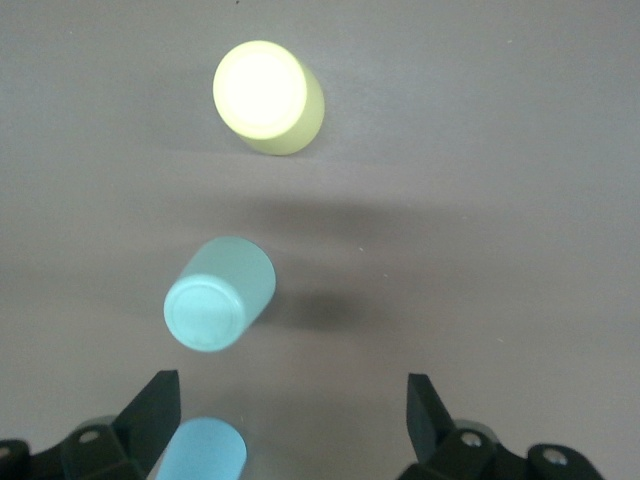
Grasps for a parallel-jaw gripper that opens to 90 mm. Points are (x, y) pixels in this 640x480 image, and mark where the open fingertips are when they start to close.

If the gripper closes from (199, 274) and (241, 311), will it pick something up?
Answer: No

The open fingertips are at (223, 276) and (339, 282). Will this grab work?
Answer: No

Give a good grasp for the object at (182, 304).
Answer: [[175, 259], [265, 326]]

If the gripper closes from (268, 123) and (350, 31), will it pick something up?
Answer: No

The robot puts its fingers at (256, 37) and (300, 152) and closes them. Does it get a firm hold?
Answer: Yes

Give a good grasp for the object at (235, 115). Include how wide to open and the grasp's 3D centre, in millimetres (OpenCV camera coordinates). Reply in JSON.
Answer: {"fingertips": [[232, 146], [312, 57]], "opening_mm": 79, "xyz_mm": [-34, -93, 260]}

